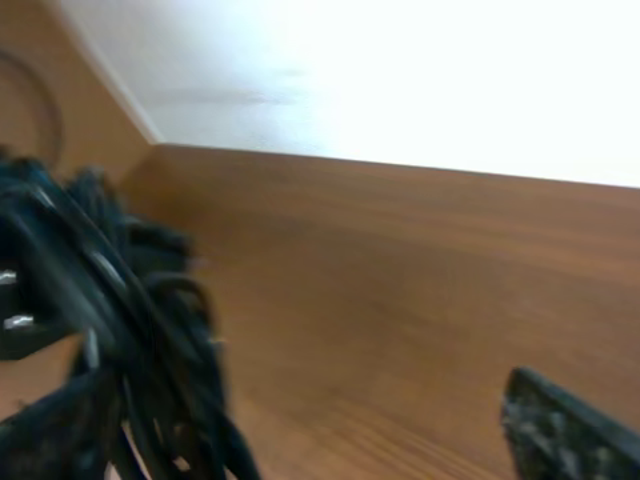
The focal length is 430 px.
Prompt: Where along the depth axis is the spot at pixel (388,348), counting from the camera?
Options: 49.9 cm | 14.7 cm | 27.1 cm | 92.1 cm
Response: 49.9 cm

Prompt: The spot at pixel (19,100) is further than the spot at pixel (466,147) by how much?
Options: 22.1 cm | 45.6 cm
Response: 22.1 cm

Prompt: What's the camera depth reading for the spot at pixel (175,228)?
Options: 80.8 cm | 166.4 cm | 39.3 cm | 19.1 cm
Response: 80.8 cm

Prompt: How much is the distance from the spot at pixel (346,318) to the spot at pixel (388,348)?
Options: 15.0 cm | 7.2 cm
Response: 7.2 cm

